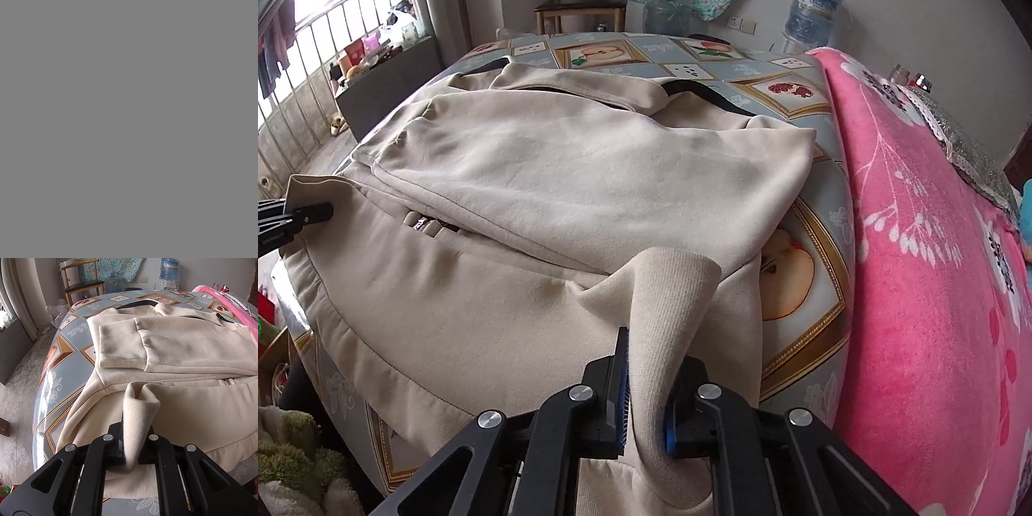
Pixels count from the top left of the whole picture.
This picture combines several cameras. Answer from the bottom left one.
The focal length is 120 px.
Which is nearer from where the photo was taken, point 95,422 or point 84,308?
point 95,422

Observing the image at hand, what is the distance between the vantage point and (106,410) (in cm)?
14.1

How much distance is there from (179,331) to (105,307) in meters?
0.24

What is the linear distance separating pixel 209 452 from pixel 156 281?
2.07 metres

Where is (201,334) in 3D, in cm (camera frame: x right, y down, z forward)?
(15.8, -11.4, 21.4)

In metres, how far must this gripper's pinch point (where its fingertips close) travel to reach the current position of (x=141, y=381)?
0.04

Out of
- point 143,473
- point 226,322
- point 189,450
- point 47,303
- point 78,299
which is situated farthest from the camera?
point 78,299

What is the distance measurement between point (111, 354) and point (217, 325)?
29.0 cm

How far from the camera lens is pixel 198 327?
21.9 centimetres

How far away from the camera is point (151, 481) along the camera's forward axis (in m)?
0.10

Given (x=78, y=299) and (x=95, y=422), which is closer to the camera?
(x=95, y=422)

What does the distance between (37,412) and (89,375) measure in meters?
0.11

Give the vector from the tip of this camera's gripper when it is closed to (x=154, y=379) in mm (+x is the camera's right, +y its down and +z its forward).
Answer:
(32, -41, 25)

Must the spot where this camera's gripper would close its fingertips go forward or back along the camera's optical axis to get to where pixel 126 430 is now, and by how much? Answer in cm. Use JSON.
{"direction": "back", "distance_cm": 4.9}

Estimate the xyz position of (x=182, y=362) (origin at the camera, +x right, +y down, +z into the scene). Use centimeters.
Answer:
(7.9, -3.5, 16.4)

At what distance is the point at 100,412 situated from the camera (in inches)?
5.48

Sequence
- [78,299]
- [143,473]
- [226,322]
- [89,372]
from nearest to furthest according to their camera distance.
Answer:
1. [143,473]
2. [89,372]
3. [226,322]
4. [78,299]

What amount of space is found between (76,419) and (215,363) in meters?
0.22

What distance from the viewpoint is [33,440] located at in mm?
135

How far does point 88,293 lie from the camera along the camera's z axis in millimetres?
1298

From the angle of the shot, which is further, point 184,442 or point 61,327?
point 61,327

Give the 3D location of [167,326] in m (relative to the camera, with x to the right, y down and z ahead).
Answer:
(0.078, -0.122, 0.215)

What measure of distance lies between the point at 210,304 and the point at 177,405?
554 mm

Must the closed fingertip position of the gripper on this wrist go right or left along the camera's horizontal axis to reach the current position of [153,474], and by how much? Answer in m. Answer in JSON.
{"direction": "right", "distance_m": 0.024}

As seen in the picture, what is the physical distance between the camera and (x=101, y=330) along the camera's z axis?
195 millimetres

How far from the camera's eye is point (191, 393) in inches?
5.43

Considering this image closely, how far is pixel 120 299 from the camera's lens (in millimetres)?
348
